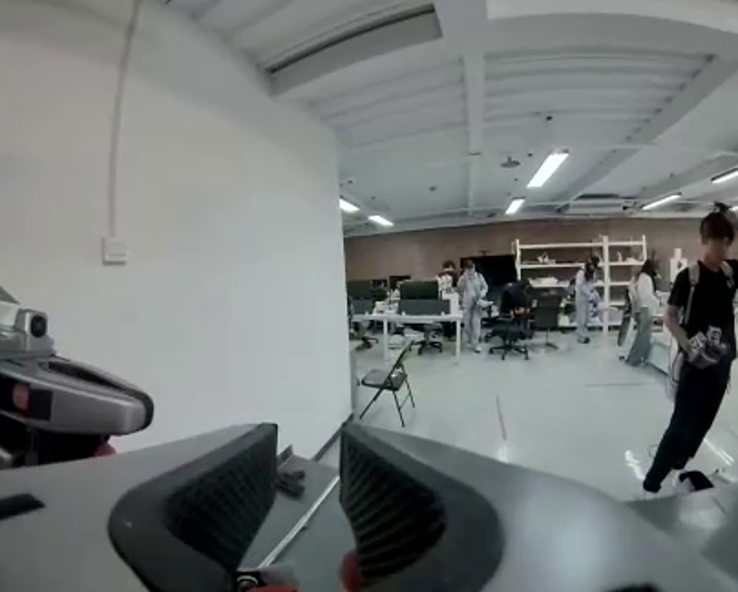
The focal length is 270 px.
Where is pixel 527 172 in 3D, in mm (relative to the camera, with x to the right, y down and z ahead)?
(2438, -1820, 3842)

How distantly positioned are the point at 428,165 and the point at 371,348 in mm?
3182

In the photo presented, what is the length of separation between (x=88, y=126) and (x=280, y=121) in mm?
1297

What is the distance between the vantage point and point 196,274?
1054 millimetres

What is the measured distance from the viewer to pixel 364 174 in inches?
148.14

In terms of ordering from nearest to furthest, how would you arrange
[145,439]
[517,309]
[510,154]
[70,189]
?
[70,189] < [145,439] < [510,154] < [517,309]

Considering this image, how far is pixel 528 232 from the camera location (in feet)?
17.556

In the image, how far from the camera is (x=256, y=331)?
1.429m

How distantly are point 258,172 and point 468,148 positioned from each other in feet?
8.822

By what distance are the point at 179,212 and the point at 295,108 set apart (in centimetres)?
139.1

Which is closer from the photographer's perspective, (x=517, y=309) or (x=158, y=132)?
(x=158, y=132)

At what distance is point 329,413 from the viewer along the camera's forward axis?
226.4 cm

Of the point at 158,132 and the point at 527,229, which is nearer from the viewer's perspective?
the point at 158,132

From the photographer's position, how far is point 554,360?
4.075 metres

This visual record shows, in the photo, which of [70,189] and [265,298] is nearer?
[70,189]

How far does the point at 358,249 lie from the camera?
16.720 ft

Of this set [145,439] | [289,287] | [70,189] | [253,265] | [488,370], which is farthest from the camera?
[488,370]

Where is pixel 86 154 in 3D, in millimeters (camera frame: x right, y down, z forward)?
(-922, -491, 568)

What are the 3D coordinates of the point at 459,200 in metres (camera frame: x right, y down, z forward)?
(1.803, -1.852, 5.278)

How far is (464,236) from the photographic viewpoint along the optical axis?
209.75 inches

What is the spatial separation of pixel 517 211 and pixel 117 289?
6314 mm

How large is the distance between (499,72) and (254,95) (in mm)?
1797

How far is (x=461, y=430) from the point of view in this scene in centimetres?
250.6
